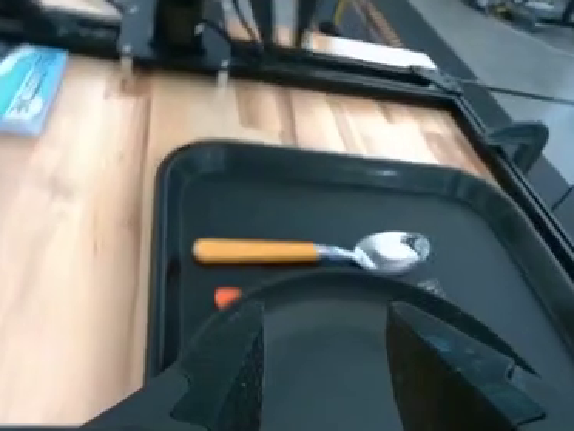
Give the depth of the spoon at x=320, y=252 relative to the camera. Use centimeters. 40.8 cm
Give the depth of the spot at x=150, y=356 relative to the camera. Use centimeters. 29.9 cm
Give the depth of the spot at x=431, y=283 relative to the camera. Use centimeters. 42.2 cm
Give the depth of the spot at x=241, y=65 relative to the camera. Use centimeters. 59.4 cm
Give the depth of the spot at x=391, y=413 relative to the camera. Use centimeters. 32.4 cm
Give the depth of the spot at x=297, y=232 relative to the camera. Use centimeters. 43.0 cm
